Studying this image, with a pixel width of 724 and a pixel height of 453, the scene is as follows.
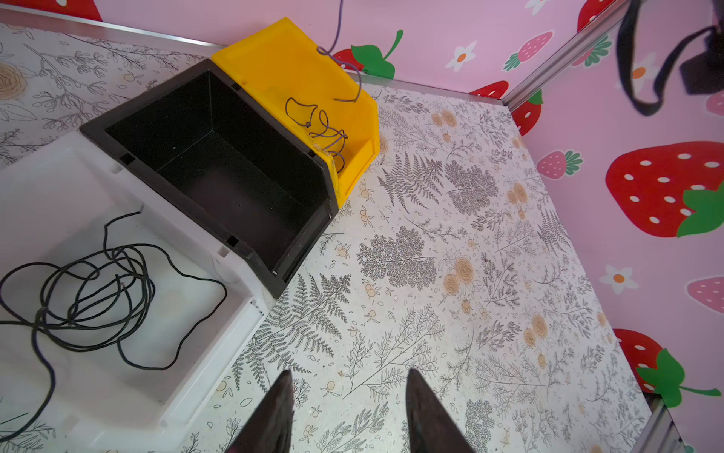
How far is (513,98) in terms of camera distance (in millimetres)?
688

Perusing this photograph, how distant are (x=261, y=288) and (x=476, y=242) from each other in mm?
372

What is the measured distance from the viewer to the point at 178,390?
186 millimetres

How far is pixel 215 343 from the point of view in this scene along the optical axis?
0.202 meters

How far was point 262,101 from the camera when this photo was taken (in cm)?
24.7

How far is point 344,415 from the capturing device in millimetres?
267

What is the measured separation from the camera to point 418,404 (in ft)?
0.249

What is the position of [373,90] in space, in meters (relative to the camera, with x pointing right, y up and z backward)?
(0.039, 0.243, -0.447)

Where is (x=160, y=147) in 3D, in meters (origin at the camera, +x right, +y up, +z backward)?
(-0.182, 0.081, -0.242)

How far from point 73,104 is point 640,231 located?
93.5cm

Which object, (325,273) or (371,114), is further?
(371,114)

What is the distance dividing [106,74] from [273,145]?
0.191 metres

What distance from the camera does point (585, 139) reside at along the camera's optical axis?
23.23 inches

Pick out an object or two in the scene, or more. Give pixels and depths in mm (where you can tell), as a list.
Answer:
- black bin (176, 114): 232 mm
- black cord (98, 293)
- white bin (227, 333): 206 mm

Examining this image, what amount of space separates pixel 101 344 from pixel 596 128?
0.895 metres

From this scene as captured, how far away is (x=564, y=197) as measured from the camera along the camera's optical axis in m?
0.639

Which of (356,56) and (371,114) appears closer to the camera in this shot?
(371,114)

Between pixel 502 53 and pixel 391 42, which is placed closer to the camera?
pixel 391 42
